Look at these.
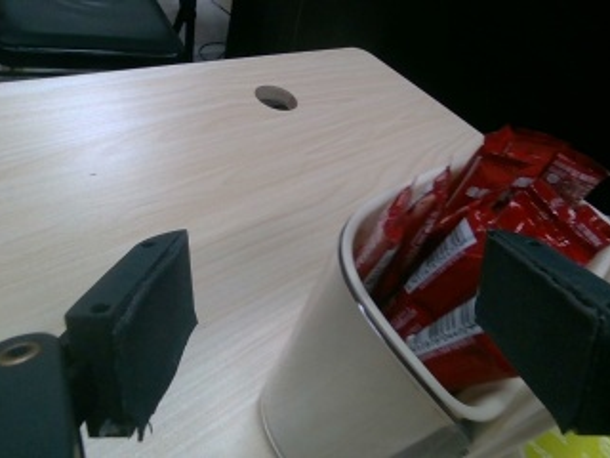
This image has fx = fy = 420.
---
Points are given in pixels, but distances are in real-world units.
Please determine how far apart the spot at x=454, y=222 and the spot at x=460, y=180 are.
Just about 3.7 cm.

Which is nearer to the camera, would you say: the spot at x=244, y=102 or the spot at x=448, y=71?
It's the spot at x=244, y=102.

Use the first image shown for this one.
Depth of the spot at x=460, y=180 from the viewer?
It's 18.5 cm away.

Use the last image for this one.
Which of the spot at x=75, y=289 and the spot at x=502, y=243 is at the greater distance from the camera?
Farther: the spot at x=75, y=289

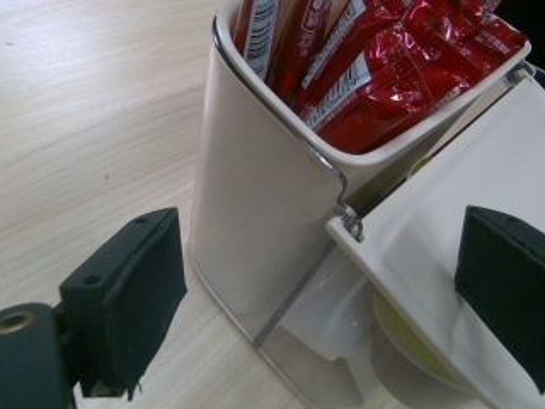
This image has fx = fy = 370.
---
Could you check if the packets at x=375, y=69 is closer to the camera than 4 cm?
No

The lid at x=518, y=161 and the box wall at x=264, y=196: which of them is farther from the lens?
Probably the lid.

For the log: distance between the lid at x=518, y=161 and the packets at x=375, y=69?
Best guess: 9.0 cm.

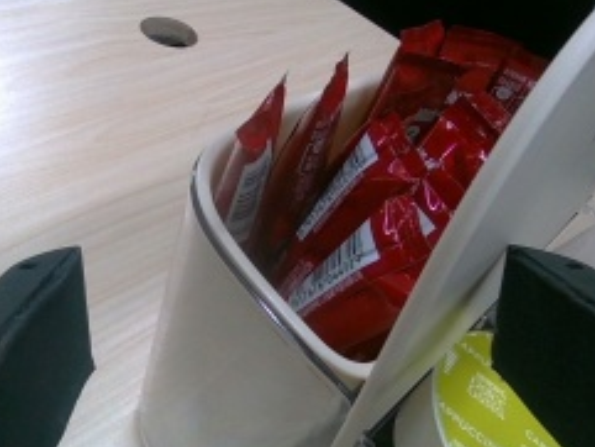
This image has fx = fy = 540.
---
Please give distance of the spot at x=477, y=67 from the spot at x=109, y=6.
They're about 35.6 cm apart.

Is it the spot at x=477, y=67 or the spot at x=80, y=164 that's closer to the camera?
The spot at x=477, y=67 sits closer.

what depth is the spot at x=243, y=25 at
Roughly 50.2 cm.

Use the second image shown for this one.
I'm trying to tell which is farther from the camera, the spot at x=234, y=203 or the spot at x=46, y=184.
The spot at x=46, y=184.

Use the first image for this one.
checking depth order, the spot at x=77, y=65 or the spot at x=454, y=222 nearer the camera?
The spot at x=454, y=222, it seems.

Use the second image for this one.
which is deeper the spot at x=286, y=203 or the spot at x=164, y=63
The spot at x=164, y=63 is further.

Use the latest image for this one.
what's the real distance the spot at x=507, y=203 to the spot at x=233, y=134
Roughly 8.3 cm in a straight line.

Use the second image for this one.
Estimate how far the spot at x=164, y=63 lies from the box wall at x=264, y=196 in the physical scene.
About 23.5 cm, straight-line.

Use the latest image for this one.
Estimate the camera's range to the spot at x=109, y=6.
About 44.6 cm.

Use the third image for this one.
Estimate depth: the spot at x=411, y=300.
Approximately 7.8 cm.

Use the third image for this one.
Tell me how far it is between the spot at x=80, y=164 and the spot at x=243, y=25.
Somewhere around 25.6 cm.

